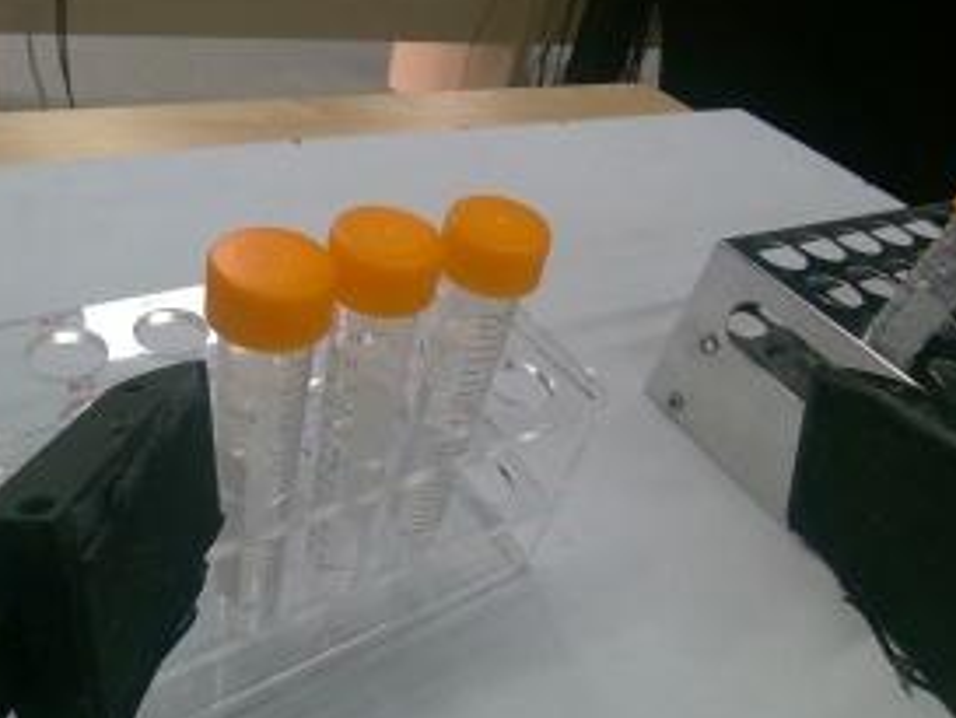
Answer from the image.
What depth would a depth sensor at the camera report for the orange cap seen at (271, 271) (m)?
0.120 m
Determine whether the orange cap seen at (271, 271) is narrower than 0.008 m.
no
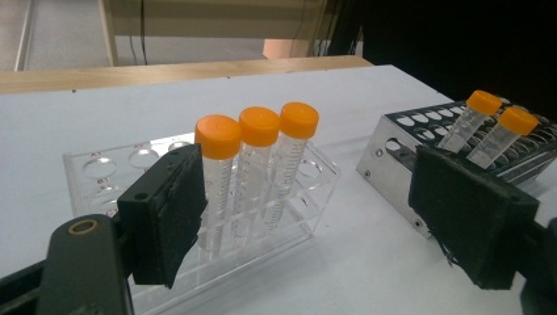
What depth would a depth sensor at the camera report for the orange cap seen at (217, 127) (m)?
0.128 m
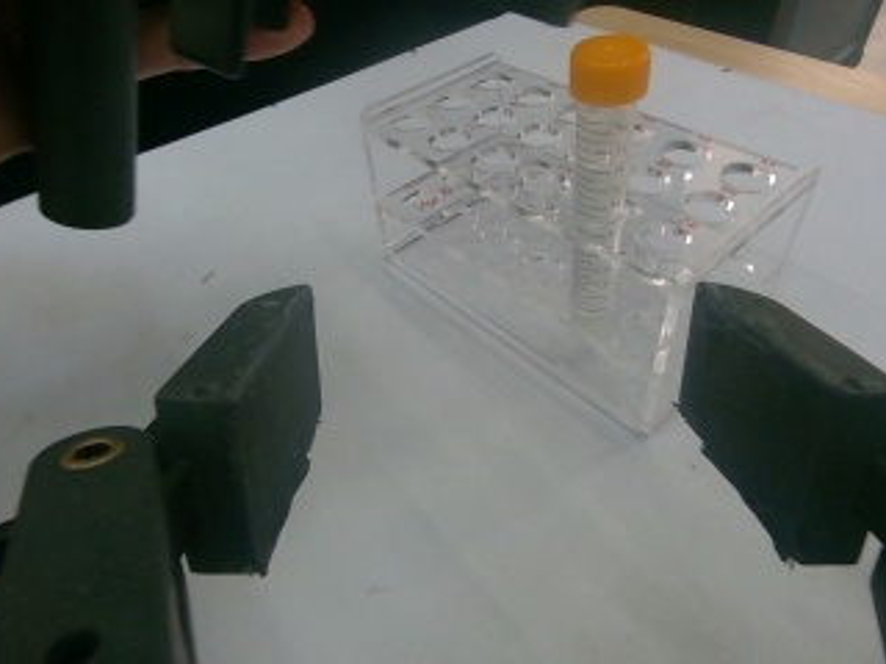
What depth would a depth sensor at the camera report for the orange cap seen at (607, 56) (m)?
0.154 m
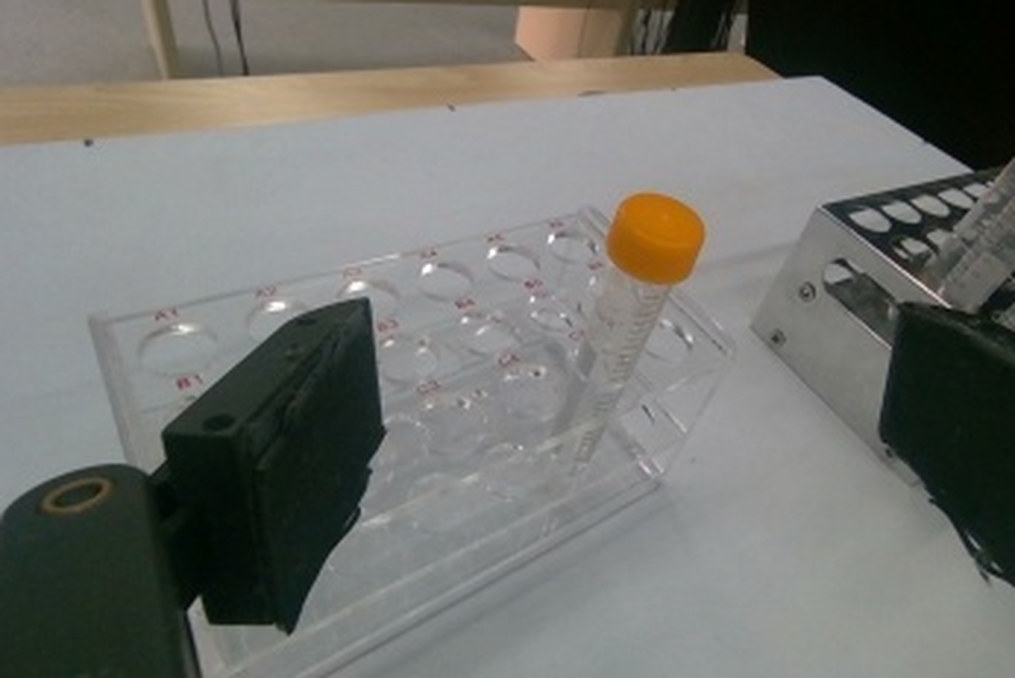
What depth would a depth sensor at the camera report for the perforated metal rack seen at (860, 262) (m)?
0.259 m
